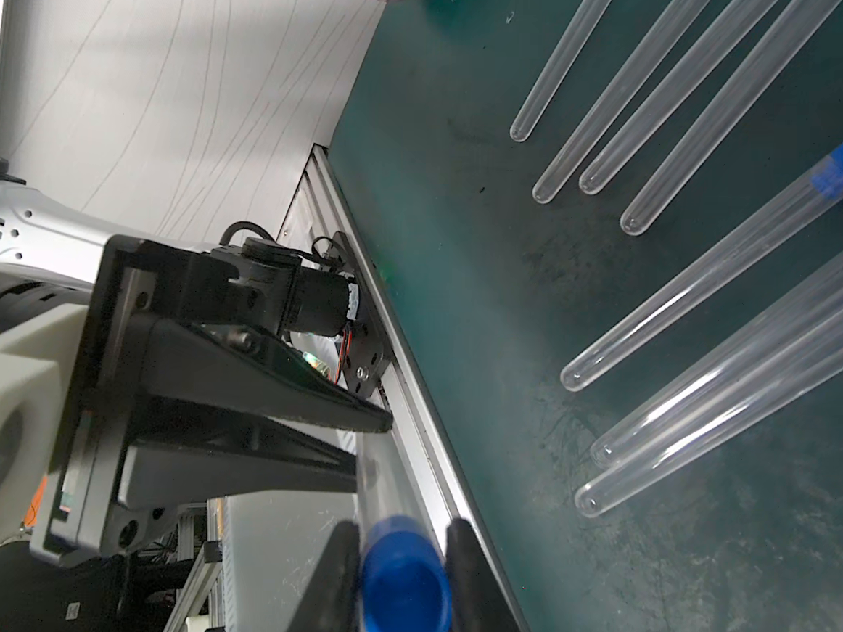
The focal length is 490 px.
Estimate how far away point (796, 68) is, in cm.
21.0
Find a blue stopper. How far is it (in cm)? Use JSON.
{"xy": [405, 589], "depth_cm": 7.6}
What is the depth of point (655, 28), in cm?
27.3
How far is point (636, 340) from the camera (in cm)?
24.4
